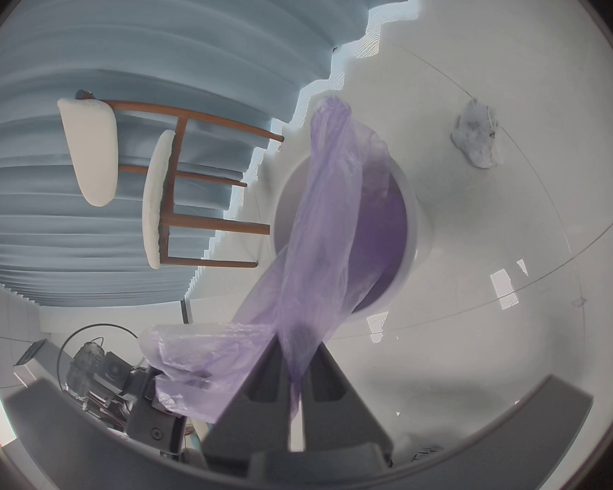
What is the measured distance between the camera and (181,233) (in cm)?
104.3

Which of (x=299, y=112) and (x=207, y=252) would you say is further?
(x=207, y=252)

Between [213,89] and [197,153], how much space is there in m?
0.324

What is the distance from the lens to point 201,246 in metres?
1.312

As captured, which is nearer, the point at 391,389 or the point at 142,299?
the point at 391,389

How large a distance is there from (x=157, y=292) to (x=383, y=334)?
111.90 inches

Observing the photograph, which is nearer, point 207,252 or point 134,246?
point 134,246

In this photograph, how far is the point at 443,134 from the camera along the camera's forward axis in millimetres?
289

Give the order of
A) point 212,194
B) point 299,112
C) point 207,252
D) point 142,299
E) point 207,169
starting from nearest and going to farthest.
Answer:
point 299,112 → point 207,169 → point 212,194 → point 207,252 → point 142,299

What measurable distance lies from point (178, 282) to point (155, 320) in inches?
58.98

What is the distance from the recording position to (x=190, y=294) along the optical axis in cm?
237.1

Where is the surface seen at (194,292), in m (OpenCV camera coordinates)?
(-1.402, 0.614, 2.059)

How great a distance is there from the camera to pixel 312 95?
553 mm

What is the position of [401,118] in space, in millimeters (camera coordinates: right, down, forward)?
(226, -292, 348)

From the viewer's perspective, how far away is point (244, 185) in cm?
90.3

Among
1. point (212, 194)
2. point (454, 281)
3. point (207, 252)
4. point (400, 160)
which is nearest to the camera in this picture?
point (454, 281)

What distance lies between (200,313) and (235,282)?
4.342 feet

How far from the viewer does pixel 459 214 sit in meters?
0.286

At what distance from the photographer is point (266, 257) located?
0.771 metres

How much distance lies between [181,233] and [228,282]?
0.444 m

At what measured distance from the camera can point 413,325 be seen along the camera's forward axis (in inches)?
13.87

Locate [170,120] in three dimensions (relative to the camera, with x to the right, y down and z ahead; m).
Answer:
(-0.434, -0.399, 0.428)

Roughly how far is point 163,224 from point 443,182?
1.871 feet
